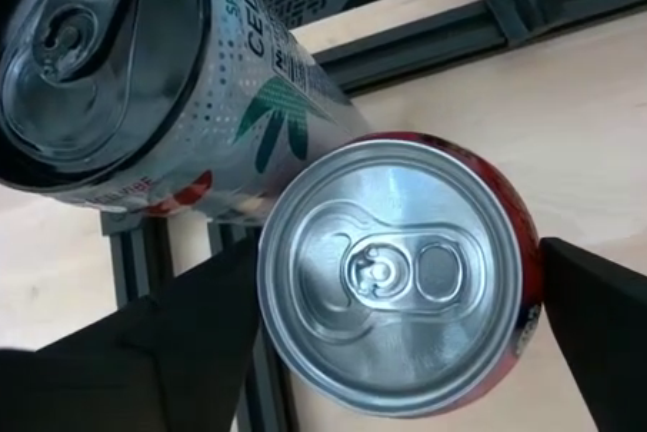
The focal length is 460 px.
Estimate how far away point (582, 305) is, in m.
0.088
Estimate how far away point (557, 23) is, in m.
0.197
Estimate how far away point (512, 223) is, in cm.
8.3
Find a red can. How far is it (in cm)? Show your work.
Location: (384, 296)
Endpoints: (260, 305), (520, 253)
Size in the image = sqrt((520 - 260)^2 + (305 - 253)^2) = 265 px
Actual size: about 5.0 cm
Distance = focal length * actual size / size in the image = 460 * 5.0 / 265 = 8.7 cm
